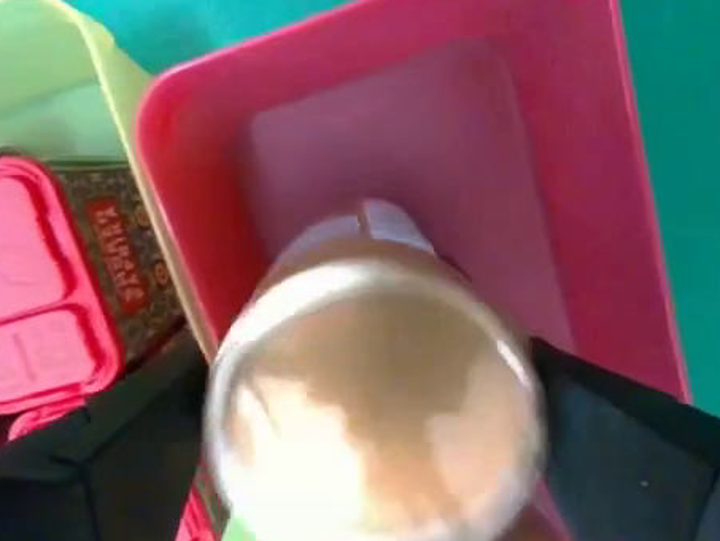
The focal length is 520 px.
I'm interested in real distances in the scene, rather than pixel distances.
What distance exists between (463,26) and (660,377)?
0.133 metres

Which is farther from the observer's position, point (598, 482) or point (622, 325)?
point (622, 325)

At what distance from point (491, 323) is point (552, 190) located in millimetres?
127

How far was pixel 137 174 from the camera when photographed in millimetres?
136

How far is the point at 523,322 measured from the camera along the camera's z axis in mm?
212

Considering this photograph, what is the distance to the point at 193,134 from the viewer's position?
0.165 meters

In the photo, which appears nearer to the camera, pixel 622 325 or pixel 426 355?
pixel 426 355

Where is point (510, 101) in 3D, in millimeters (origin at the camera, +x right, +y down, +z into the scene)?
(54, -61, 193)

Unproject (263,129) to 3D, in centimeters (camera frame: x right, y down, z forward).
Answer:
(-3.7, -5.3, 19.3)

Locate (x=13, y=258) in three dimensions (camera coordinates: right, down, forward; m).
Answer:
(-0.087, -0.003, 0.121)

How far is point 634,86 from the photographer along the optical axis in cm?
19.5

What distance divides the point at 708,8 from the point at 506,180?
87 mm

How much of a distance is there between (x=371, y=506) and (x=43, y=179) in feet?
0.355

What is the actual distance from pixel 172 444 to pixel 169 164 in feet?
0.304

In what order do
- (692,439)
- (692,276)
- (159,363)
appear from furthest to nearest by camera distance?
(692,276) > (159,363) > (692,439)

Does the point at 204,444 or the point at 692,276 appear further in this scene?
the point at 692,276

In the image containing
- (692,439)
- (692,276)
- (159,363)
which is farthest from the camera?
(692,276)

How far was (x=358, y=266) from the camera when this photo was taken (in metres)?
0.085

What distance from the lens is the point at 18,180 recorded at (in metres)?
0.118

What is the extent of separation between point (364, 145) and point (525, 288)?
8.4 cm

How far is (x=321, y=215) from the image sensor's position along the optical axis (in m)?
0.201

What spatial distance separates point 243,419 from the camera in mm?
84

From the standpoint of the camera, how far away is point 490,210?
0.202 meters
